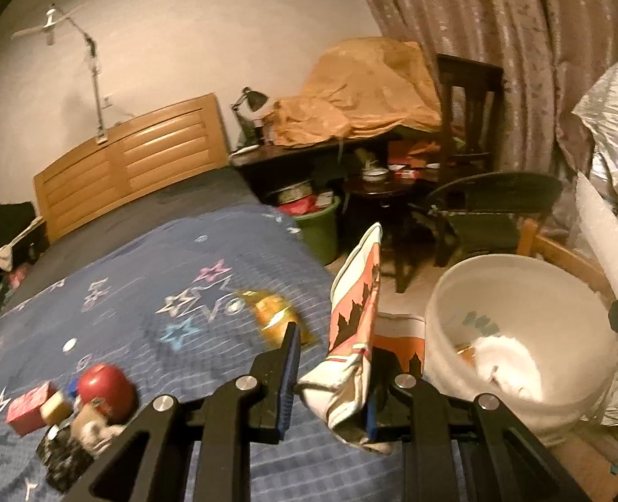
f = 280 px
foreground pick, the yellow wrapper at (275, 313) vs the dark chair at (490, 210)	The yellow wrapper
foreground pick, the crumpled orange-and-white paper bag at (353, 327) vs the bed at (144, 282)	The crumpled orange-and-white paper bag
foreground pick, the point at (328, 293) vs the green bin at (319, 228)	The point at (328, 293)
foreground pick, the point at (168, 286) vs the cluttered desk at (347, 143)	The point at (168, 286)
